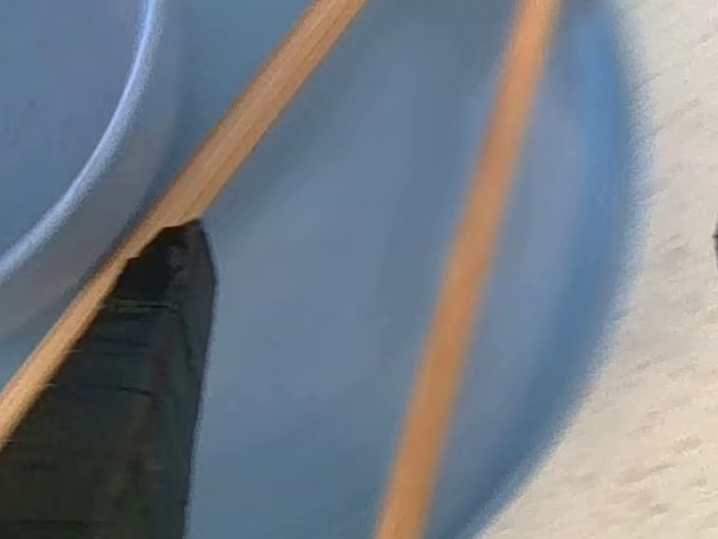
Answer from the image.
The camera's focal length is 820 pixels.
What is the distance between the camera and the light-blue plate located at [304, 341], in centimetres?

17.3 cm

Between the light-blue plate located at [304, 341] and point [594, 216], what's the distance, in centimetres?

6.5 cm

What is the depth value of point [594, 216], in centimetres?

16.3 cm

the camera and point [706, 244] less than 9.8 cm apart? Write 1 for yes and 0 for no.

0

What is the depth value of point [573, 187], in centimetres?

16.9 cm

